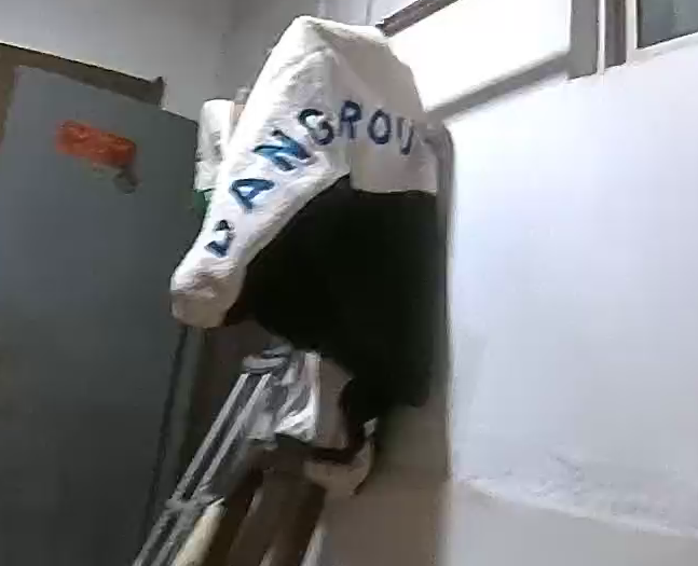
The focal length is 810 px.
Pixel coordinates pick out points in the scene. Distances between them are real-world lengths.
Q: Please determine how far apart the point at (x=422, y=85) and the point at (x=289, y=87) are.
A: The point at (x=289, y=87) lies at a distance from the point at (x=422, y=85) of about 0.49 m.
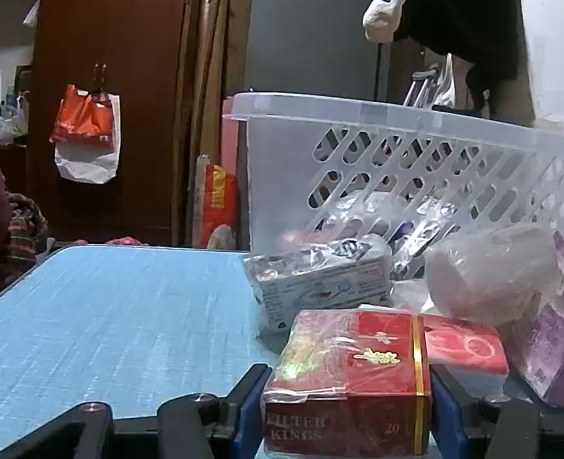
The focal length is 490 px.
Q: Please determine how far apart the point at (x=512, y=63) and the point at (x=88, y=389) are.
A: The point at (x=88, y=389) lies at a distance from the point at (x=512, y=63) of about 1.44 m.
